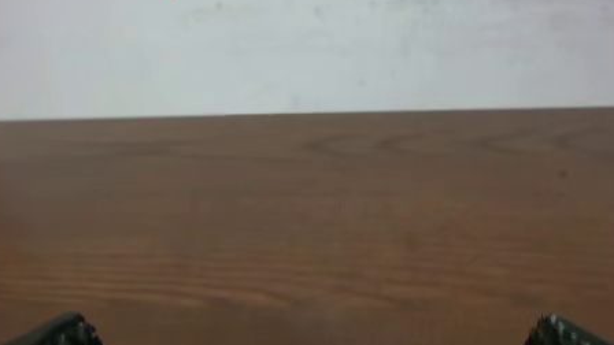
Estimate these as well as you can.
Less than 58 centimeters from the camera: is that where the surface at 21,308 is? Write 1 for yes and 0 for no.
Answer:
1
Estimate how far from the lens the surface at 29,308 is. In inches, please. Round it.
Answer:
It's 13 inches away.
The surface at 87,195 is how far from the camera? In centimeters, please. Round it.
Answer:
The surface at 87,195 sits about 46 centimeters away.
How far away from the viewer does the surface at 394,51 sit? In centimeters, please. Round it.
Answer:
Maybe 57 centimeters.
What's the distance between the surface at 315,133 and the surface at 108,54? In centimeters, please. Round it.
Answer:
Estimated: 29 centimeters.
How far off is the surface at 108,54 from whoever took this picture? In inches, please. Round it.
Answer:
The surface at 108,54 sits about 23 inches away.
